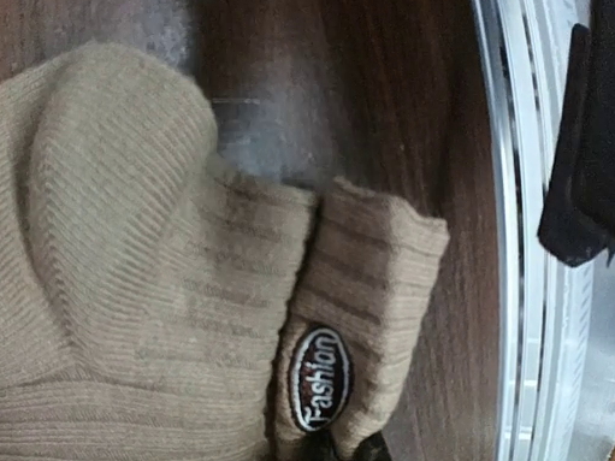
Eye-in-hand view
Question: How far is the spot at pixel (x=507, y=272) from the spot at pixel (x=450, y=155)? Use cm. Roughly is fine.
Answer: It's about 6 centimeters.

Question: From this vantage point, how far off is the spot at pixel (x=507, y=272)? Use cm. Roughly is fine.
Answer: The camera is 15 centimeters from the spot at pixel (x=507, y=272).

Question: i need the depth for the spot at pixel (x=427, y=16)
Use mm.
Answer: Maybe 111 millimeters.

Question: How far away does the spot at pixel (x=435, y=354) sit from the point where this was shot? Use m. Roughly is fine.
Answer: Around 0.13 meters.

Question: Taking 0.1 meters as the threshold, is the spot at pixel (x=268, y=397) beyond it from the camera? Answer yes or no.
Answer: no

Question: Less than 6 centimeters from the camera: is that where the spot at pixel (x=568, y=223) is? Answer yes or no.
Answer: no

